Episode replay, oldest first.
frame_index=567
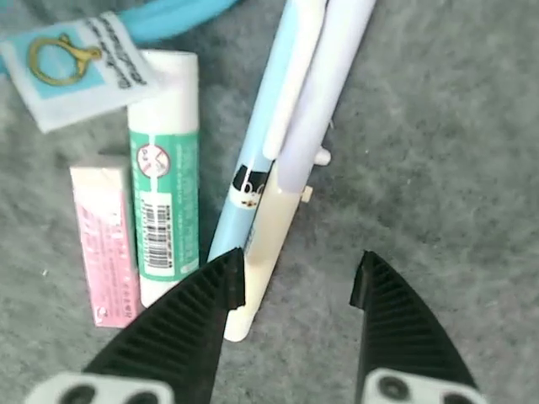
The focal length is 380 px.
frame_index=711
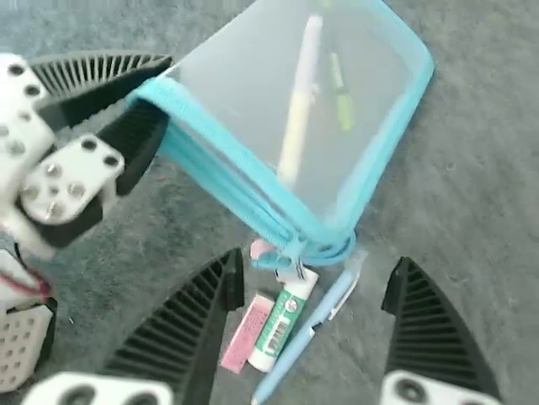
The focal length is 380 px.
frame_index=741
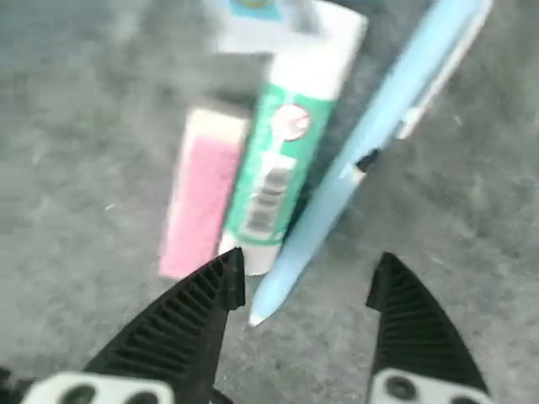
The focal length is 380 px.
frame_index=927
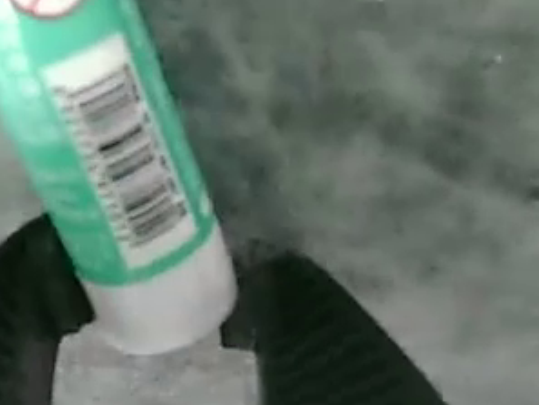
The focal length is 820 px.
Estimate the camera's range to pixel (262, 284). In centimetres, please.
About 11.9 cm.
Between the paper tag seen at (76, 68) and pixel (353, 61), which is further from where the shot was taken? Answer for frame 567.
That would be pixel (353, 61).
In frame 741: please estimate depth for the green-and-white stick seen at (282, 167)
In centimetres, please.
It's about 10.9 cm away.
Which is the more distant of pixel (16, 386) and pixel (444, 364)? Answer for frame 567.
Pixel (16, 386) lies farther out.
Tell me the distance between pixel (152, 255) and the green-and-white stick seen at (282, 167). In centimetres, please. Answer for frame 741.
It's about 6.8 cm.
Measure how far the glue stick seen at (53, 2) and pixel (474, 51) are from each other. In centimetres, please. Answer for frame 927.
About 5.4 cm.
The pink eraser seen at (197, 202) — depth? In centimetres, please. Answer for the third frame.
It's roughly 11.6 cm from the lens.
